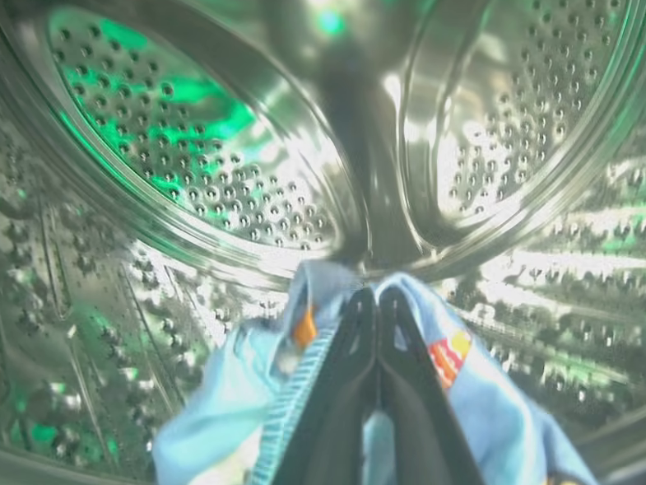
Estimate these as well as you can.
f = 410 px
- farther from camera: the spot at column 360, row 152 than the spot at column 583, row 347?
- yes
- Estimate the camera's range to the spot at column 178, row 165. Use inches.
- 15.5 inches
- Report the point-to-point distance between the spot at column 228, row 8 and the spot at column 439, row 143. Use inches.
- 7.7 inches
- Checking: how far is the spot at column 43, row 99 from my camera right now? Use inches.
- 13.9 inches
- In this picture, how far from the camera is the spot at column 439, row 143? Use inches.
- 13.6 inches
- The spot at column 130, row 140 vs the spot at column 228, row 8: is the first one nearer the camera?
- no
- What's the 3D distance the spot at column 583, row 347 to the spot at column 43, row 99? Use inches.
- 18.2 inches
